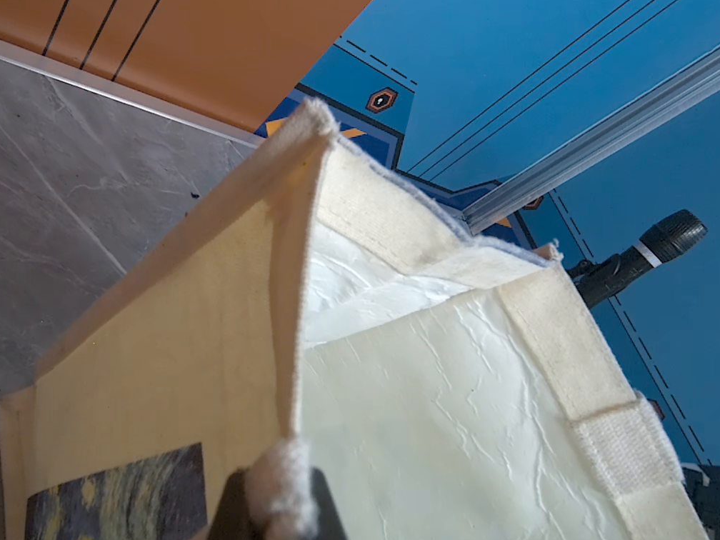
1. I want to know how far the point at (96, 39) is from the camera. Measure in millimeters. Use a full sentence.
The point at (96, 39) appears at a camera distance of 439 mm.
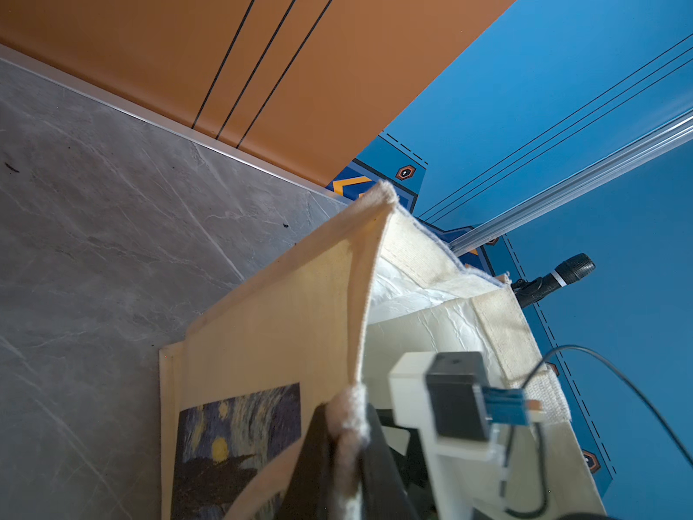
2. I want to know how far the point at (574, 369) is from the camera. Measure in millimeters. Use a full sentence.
The point at (574, 369) appears at a camera distance of 808 mm.
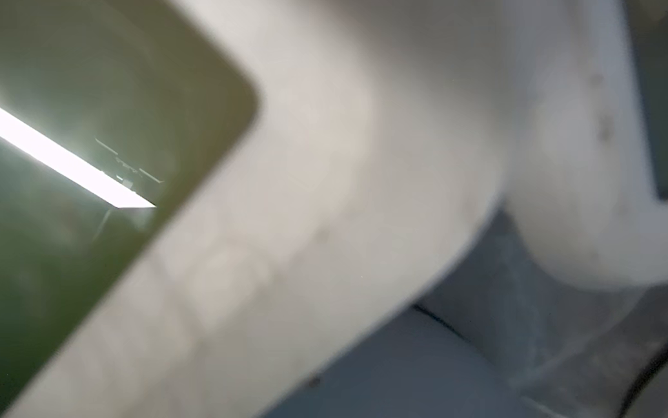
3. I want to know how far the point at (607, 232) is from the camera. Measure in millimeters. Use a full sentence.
The point at (607, 232) appears at a camera distance of 51 mm.
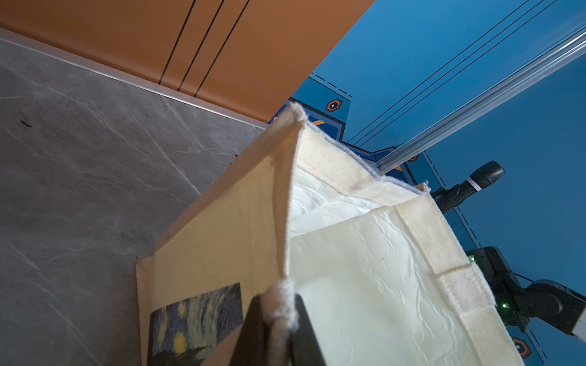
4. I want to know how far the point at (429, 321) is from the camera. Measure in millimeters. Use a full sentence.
The point at (429, 321) appears at a camera distance of 257 mm.
